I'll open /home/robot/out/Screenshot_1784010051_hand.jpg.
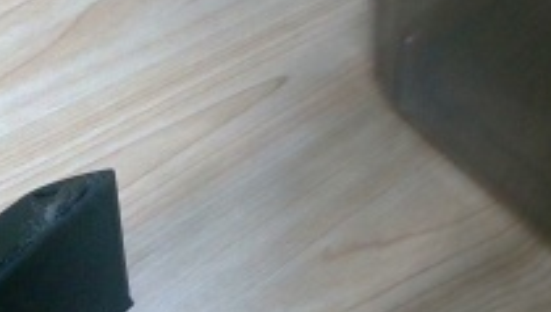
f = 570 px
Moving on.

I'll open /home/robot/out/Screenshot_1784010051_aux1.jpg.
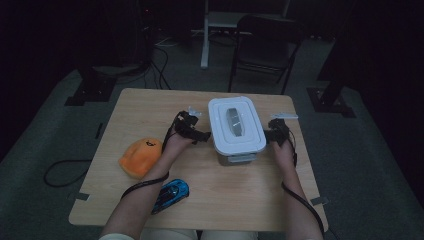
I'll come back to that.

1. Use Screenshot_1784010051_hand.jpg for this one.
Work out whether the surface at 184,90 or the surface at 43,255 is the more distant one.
The surface at 184,90
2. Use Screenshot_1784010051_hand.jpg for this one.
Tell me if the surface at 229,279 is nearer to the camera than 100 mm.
No
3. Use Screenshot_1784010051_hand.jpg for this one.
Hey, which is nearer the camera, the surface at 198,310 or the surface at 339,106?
The surface at 198,310
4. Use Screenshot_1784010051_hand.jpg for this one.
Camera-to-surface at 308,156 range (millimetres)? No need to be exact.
173 mm
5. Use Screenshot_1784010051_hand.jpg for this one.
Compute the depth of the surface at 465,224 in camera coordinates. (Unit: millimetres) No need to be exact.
159 mm
